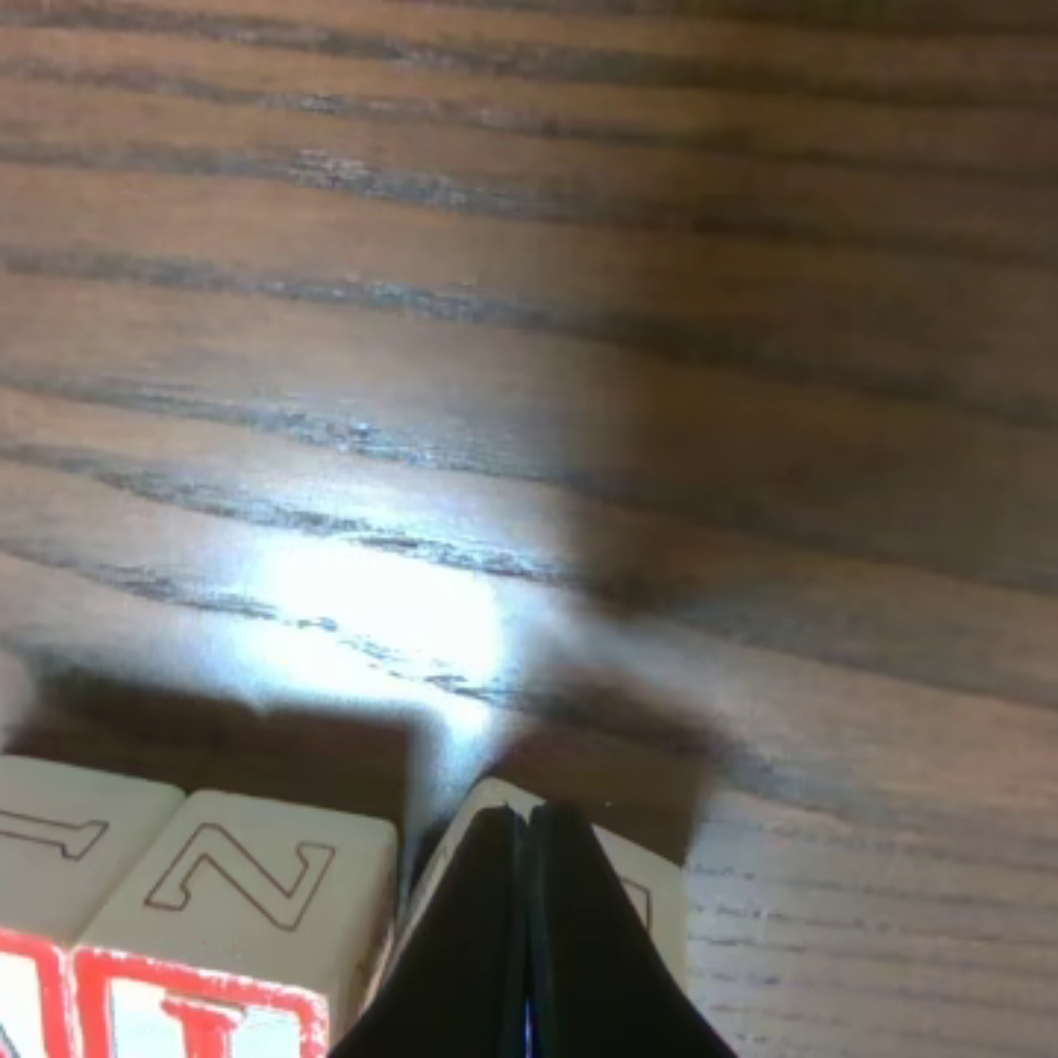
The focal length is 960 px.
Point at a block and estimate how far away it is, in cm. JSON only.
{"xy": [224, 956], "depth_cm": 10.7}
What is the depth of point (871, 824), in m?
0.121
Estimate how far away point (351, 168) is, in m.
0.104
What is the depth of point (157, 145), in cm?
10.6
